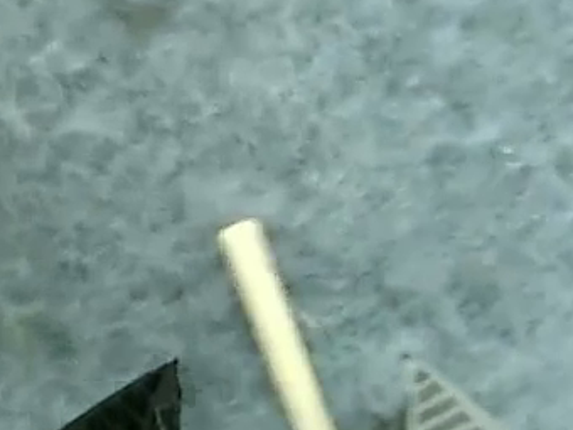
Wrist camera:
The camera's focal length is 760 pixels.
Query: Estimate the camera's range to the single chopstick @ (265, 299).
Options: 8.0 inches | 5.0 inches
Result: 5.0 inches
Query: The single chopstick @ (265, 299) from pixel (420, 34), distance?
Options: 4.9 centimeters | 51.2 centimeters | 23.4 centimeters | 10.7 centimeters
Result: 4.9 centimeters
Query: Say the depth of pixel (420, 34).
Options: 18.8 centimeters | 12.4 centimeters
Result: 12.4 centimeters
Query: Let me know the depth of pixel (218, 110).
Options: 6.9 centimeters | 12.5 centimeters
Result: 12.5 centimeters
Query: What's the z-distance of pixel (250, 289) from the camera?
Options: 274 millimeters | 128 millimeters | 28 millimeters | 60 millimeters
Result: 128 millimeters
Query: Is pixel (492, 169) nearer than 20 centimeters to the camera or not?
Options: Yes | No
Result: Yes
